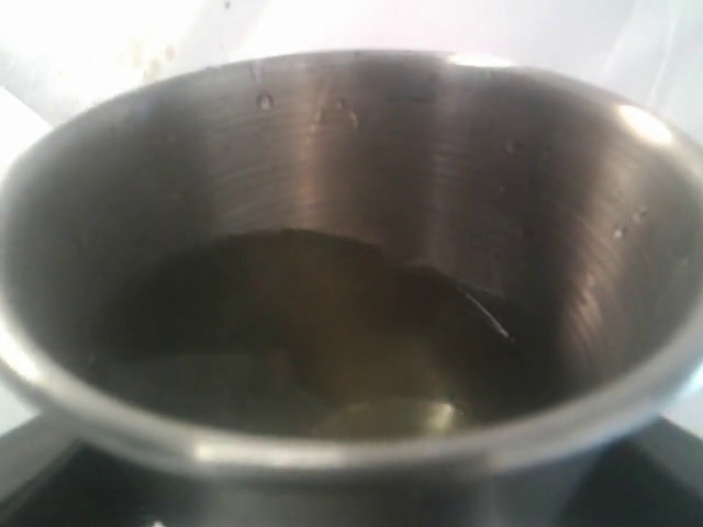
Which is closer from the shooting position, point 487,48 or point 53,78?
point 487,48

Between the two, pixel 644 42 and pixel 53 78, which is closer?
pixel 644 42

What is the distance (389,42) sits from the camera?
41.9cm

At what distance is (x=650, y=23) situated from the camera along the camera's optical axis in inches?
12.87

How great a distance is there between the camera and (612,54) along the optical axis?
0.340 meters

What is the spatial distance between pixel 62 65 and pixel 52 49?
0.082 feet

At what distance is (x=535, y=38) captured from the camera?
0.363 meters

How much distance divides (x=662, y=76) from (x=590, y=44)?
47 millimetres

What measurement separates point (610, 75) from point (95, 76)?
522mm

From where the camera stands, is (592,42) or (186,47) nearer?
(592,42)

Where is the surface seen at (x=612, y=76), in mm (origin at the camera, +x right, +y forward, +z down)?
(164, 341, -102)

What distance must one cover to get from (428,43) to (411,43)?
0.014 metres

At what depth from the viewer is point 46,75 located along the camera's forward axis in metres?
0.648

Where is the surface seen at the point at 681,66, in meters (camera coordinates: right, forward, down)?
(0.196, 0.322, -0.102)

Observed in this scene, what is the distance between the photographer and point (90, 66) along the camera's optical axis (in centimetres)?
60.7

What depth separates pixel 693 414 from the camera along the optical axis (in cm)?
35.0

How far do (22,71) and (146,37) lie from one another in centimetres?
22.5

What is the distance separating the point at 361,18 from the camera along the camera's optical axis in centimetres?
42.8

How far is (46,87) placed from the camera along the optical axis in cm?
65.1

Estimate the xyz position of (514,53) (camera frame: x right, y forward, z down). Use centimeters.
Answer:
(11.2, 37.0, -12.7)
